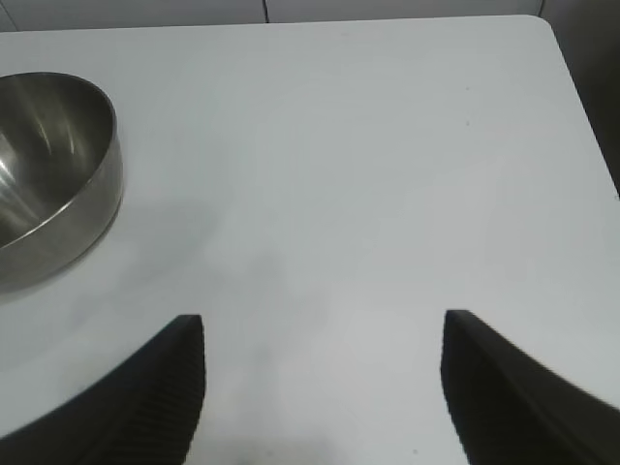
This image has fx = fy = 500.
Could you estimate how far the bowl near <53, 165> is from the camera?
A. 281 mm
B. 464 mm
B.
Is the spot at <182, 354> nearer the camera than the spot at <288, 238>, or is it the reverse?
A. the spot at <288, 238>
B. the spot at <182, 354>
B.
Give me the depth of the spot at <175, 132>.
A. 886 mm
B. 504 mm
B.
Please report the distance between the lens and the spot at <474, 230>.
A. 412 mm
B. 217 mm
A.
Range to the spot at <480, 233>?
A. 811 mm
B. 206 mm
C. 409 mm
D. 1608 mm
C.
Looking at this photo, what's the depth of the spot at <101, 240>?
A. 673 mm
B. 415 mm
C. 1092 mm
B.
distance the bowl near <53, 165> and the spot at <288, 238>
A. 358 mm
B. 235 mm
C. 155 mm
B.
